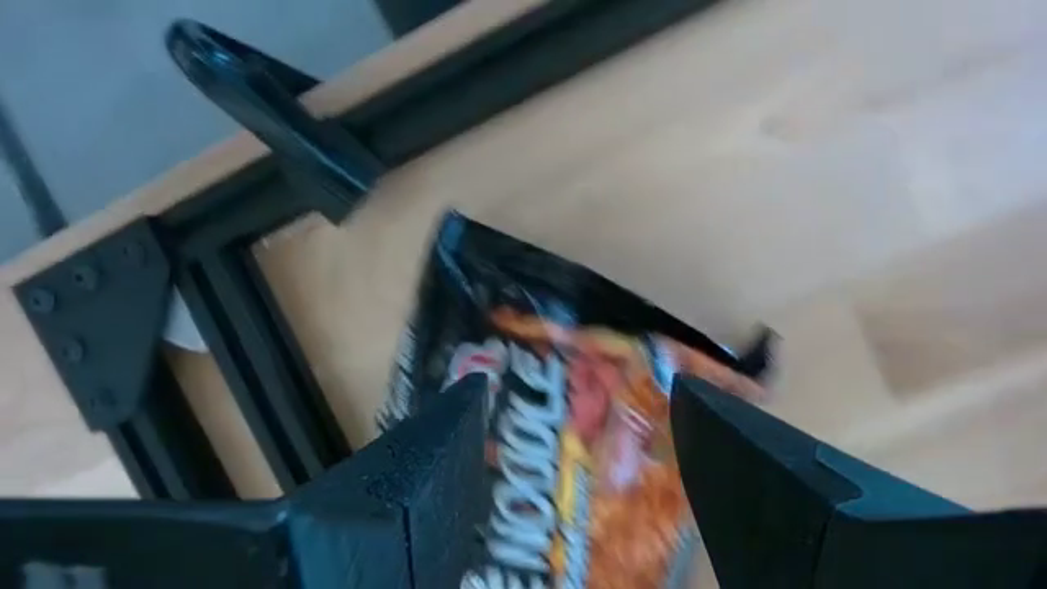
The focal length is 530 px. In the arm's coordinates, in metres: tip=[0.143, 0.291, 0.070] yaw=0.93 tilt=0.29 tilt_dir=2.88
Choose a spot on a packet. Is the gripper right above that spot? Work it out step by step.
Packet: pixel (571, 385)
Spot straight below the gripper: (580, 354)
Gap right in the image ≈ -0.003 m
Gap up in the image ≈ -0.008 m
Image right, in the arm's axes = (cos(yaw), sin(yaw)) = (cos(0.93), sin(0.93)) = (0.598, 0.802)
Image up, in the arm's axes = (-sin(yaw), cos(yaw)) = (-0.802, 0.598)
Move = gap right * image right + gap up * image up = -0.003 * (0.598, 0.802) + (-0.008) * (-0.802, 0.598) = (0.005, -0.007) m
Target = tip + move = (0.143, 0.291) + (0.005, -0.007) = (0.148, 0.284) m
Length of the move = sqrt(0.005^2 + (-0.007)^2) = 0.009 m
Lined up (within 0.02 m)? 0.009 < 0.02, so yes
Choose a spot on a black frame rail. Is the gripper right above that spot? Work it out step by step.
Black frame rail: pixel (442, 118)
Spot straight below the gripper: (580, 354)
Gap right in the image ≈ -0.044 m
Gap up in the image ≈ 0.073 m
Image right, in the arm's axes = (cos(yaw), sin(yaw)) = (cos(0.93), sin(0.93)) = (0.598, 0.802)
Image up, in the arm's axes = (-sin(yaw), cos(yaw)) = (-0.802, 0.598)
Move = gap right * image right + gap up * image up = -0.044 * (0.598, 0.802) + 0.073 * (-0.802, 0.598) = (-0.085, 0.008) m
Target = tip + move = (0.143, 0.291) + (-0.085, 0.008) = (0.058, 0.299) m
Length of the move = sqrt((-0.085)^2 + 0.008^2) = 0.085 m
Lined up (within 0.02 m)? 0.085 >= 0.02, so no
